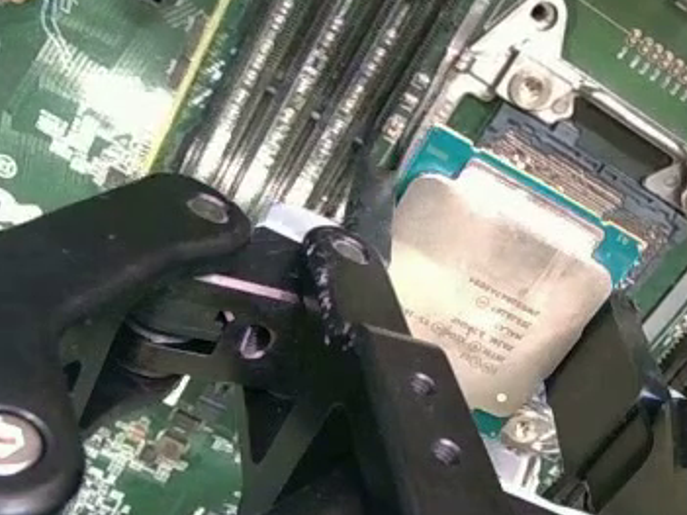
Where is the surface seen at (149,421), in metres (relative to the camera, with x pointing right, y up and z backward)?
(-0.050, -0.043, -0.208)

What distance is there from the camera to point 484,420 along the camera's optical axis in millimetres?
153

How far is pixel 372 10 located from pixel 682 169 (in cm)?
7.4

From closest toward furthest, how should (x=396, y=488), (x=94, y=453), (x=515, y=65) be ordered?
(x=396, y=488)
(x=515, y=65)
(x=94, y=453)

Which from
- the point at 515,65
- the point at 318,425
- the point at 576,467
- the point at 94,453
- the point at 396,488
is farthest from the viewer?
the point at 94,453

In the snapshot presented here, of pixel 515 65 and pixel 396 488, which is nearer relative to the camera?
pixel 396 488

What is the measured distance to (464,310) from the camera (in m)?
0.14

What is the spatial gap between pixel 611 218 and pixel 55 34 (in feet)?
0.41

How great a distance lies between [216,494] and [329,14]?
0.13 meters

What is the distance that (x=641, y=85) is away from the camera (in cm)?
15.9

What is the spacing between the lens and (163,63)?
0.555 ft

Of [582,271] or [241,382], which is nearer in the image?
[241,382]

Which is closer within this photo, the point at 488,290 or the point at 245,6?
the point at 488,290

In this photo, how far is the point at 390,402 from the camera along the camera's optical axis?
0.260 feet

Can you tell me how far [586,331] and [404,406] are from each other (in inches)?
2.89

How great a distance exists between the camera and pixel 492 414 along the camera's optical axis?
0.493ft

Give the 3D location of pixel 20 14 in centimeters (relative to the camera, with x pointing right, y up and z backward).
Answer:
(-6.5, 4.9, -16.8)

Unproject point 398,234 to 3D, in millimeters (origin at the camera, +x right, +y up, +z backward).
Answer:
(10, 4, -136)

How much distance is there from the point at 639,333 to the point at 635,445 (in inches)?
1.02

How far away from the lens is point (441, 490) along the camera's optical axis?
0.07 metres

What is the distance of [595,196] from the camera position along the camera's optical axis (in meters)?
0.17

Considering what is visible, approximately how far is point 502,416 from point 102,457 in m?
0.12

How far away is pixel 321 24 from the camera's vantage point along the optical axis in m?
0.16
